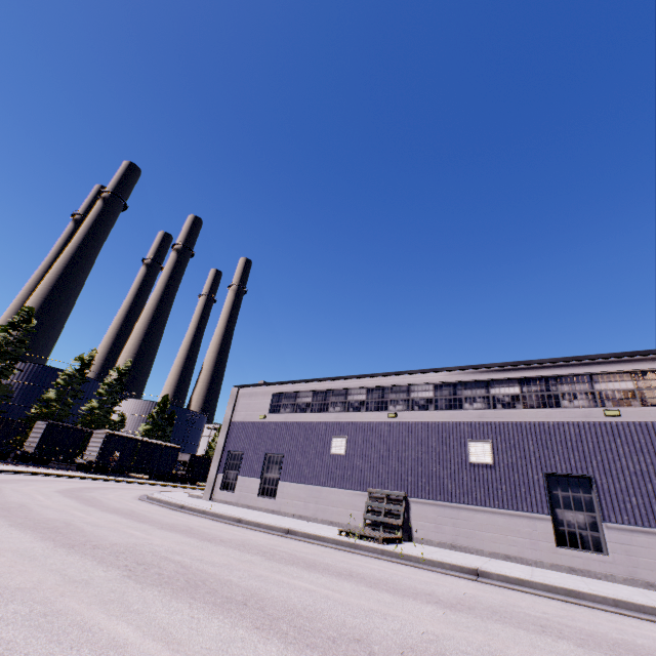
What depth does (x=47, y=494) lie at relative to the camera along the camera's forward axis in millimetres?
15062

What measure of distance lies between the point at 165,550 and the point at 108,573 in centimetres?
240

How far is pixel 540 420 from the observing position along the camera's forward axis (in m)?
13.8

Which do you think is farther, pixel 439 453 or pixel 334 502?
pixel 334 502

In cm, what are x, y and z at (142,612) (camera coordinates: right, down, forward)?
(-236, 362, 418)

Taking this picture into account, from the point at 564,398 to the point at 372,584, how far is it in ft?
37.5

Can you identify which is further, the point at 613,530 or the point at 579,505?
the point at 579,505

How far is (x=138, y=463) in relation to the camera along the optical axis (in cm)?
4622

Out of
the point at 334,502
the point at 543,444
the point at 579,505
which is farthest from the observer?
the point at 334,502

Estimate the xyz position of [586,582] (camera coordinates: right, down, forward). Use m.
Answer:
(7.88, 7.75, 9.98)

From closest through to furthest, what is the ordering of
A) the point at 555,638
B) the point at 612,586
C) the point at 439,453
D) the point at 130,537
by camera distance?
the point at 555,638
the point at 130,537
the point at 612,586
the point at 439,453

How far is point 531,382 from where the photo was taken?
14719mm

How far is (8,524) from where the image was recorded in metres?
8.04

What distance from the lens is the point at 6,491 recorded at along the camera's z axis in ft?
46.1

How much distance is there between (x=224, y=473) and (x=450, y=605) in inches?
741

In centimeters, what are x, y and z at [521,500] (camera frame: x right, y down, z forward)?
(763, 682, 1295)

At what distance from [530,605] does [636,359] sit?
10682 millimetres

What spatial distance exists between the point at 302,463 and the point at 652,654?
15.5 metres

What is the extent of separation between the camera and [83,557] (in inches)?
244

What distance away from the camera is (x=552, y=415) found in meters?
13.6

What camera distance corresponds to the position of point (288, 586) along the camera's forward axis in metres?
6.18

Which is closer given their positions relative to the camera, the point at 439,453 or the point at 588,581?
the point at 588,581

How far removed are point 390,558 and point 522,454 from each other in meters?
7.08
